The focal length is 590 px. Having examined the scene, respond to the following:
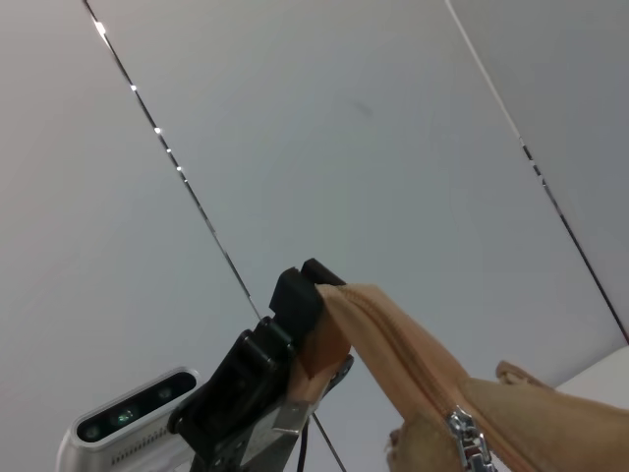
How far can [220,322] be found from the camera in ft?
2.374

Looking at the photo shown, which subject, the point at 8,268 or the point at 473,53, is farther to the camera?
the point at 473,53

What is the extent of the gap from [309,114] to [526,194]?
0.303 metres

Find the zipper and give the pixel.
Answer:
[412, 364]

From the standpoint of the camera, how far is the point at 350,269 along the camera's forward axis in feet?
2.461

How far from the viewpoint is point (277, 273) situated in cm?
73.7

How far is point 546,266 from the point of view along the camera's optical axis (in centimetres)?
78.3

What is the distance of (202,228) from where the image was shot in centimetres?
72.7

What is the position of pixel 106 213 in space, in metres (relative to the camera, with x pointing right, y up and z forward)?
(-0.255, 0.028, 0.712)

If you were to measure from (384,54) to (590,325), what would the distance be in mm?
443

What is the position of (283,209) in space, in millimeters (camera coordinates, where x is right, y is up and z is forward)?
(-47, 34, 743)

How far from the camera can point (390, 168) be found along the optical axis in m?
0.765

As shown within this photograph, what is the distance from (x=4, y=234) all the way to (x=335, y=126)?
41.4 cm

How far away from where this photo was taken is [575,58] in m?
0.661

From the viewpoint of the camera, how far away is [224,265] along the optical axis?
2.390 feet

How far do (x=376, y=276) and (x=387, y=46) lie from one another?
0.978ft
